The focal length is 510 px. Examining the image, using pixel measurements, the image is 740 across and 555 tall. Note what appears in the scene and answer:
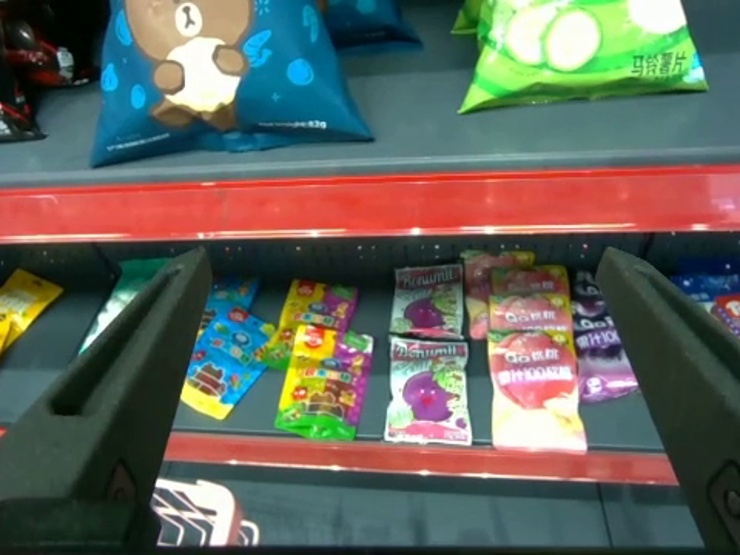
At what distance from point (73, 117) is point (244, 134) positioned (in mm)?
201

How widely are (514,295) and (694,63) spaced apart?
1.398 ft

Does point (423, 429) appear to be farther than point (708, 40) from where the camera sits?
Yes

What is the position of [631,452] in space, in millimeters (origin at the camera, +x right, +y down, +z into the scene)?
(312, 208, 606)

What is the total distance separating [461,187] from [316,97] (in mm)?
111

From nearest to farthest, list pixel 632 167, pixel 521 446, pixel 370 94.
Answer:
pixel 632 167 → pixel 370 94 → pixel 521 446

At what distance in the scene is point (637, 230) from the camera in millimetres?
324

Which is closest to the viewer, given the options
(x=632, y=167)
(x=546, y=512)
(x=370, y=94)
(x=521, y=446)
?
(x=632, y=167)

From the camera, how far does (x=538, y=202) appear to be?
32.3 centimetres

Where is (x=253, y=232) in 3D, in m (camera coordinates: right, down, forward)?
(-0.080, -0.032, 0.355)

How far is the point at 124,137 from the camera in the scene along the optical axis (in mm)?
362

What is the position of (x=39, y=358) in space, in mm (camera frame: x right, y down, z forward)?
(-581, 142, 897)

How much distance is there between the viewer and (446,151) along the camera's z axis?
0.339m

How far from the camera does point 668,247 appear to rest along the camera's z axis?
73.9 centimetres

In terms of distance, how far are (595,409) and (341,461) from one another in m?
0.329

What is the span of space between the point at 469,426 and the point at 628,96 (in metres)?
0.415

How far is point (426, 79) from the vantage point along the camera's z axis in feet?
1.377

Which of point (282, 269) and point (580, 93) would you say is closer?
point (580, 93)

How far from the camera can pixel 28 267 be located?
1.014 metres

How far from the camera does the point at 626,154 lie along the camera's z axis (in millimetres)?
318

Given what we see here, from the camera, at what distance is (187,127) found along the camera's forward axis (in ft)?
1.173

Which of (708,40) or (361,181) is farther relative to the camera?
(708,40)

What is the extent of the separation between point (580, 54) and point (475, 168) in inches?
4.40
